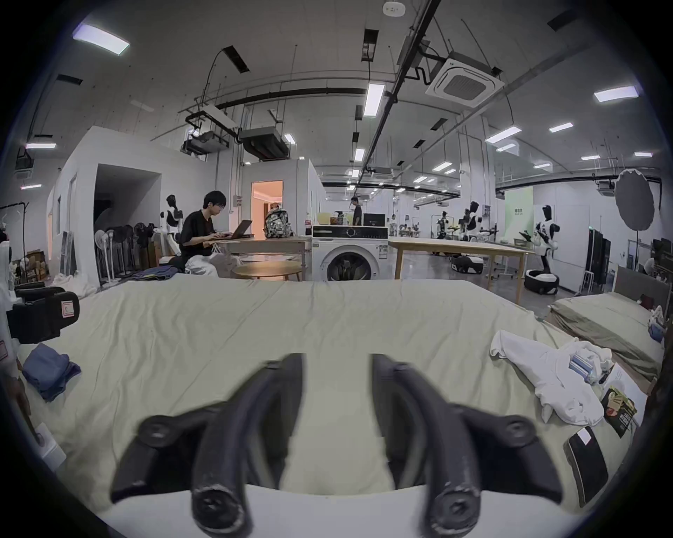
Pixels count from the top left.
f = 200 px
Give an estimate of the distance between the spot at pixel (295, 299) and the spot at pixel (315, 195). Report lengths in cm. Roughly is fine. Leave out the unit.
730
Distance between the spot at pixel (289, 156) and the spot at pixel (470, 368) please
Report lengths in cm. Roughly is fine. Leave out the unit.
734
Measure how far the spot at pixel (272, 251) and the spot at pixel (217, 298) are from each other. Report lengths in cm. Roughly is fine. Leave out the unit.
102
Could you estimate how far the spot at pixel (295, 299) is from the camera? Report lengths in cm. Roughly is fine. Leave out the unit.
73
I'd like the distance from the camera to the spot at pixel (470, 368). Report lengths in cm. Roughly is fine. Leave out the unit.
33
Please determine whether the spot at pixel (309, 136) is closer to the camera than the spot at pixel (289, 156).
No.
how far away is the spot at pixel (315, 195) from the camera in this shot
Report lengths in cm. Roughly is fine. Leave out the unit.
738
